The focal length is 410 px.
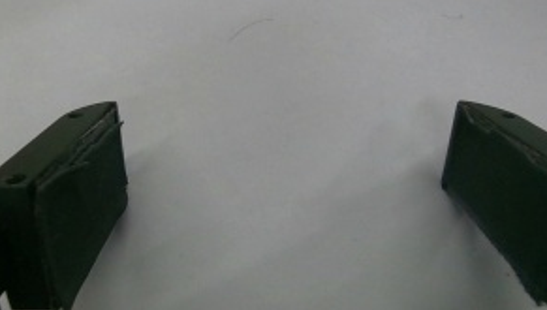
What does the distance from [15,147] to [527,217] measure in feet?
0.397

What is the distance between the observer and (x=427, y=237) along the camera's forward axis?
10.2 cm

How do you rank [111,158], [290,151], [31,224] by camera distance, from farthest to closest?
[290,151]
[111,158]
[31,224]

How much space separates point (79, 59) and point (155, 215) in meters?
0.056

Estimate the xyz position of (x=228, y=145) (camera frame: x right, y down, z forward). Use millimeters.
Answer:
(-12, -3, 110)

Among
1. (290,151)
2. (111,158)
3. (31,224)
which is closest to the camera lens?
(31,224)

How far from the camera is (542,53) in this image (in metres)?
0.123

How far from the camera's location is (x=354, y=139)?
0.112 metres

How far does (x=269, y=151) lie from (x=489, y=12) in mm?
85

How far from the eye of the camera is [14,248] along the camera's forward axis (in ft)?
0.208

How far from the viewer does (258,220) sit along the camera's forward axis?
103 millimetres

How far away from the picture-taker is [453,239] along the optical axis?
0.102 m

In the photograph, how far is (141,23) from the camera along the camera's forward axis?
4.94 inches

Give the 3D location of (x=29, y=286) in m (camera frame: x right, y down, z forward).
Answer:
(-0.039, 0.021, 0.065)

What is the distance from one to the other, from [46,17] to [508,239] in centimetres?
14.0

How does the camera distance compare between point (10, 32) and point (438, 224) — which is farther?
point (10, 32)

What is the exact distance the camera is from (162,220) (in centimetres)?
10.2

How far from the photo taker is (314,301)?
96 mm

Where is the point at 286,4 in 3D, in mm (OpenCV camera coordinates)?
(4, -49, 129)

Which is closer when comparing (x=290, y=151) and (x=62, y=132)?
(x=62, y=132)

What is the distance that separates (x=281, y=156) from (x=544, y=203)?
0.059m

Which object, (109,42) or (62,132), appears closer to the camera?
(62,132)

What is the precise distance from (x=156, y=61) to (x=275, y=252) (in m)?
0.066
